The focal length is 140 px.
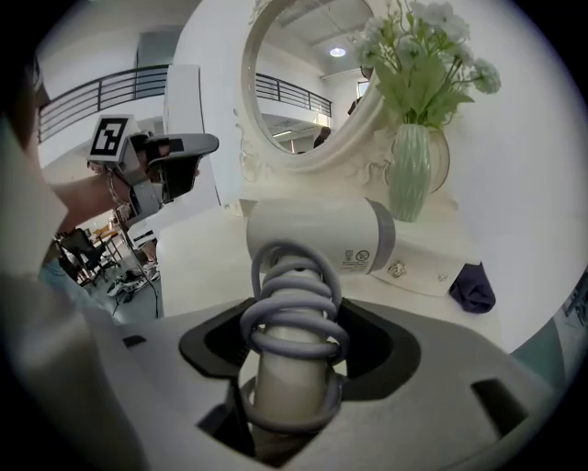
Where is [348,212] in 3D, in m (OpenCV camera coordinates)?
(0.041, -0.014, 0.102)

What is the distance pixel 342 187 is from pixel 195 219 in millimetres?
640

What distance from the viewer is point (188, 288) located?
217mm

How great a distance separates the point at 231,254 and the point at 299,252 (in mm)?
258

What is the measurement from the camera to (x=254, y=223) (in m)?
0.103

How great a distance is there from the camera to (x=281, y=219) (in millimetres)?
103

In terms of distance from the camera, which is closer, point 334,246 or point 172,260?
point 334,246

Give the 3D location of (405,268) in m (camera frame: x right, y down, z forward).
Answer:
(0.142, 0.049, 0.147)

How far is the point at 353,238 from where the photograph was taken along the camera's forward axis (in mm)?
100

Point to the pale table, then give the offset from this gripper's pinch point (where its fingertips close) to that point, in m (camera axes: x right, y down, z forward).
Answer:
[207,268], offset (-0.184, 0.029, 0.159)

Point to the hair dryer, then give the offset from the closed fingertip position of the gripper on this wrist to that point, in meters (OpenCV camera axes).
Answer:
[316,234], offset (0.023, -0.050, -0.006)

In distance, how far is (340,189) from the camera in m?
0.312

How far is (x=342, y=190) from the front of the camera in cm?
31.0

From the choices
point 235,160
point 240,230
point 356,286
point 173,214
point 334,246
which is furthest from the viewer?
point 173,214

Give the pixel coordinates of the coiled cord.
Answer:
[295,316]

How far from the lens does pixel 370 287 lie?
0.181m

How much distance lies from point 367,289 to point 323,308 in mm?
140

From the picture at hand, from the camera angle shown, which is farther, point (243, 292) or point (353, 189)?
point (353, 189)

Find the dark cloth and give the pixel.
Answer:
(473,287)

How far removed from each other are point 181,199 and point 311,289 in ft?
4.162

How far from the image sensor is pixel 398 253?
14.9 cm
